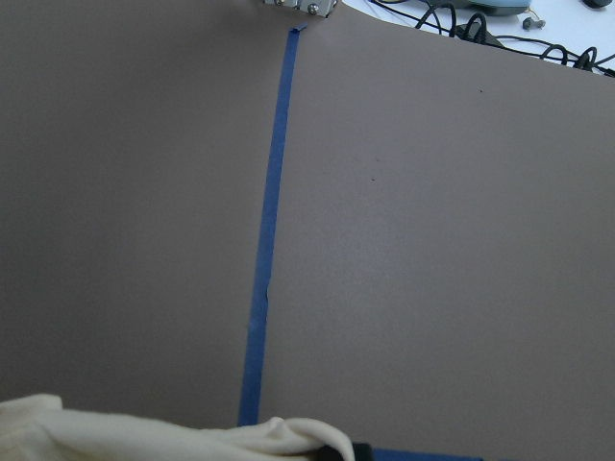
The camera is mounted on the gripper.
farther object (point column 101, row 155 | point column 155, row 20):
Point column 155, row 20.
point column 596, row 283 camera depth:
32.6 centimetres.
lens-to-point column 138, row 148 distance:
30.3 centimetres.
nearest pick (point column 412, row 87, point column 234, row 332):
Point column 234, row 332.
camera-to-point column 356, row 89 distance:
38.8 centimetres.
